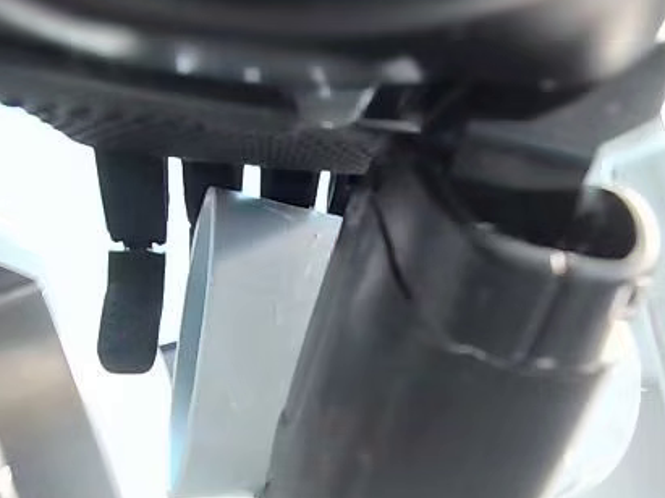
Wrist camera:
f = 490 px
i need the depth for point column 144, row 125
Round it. approximately 7cm
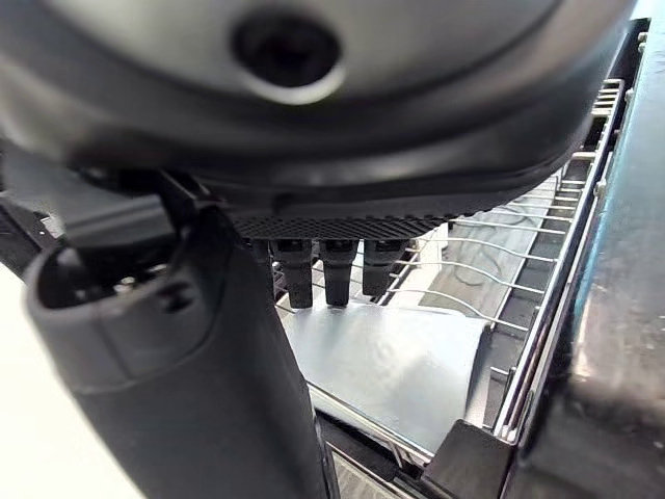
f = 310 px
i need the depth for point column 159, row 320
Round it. approximately 4cm
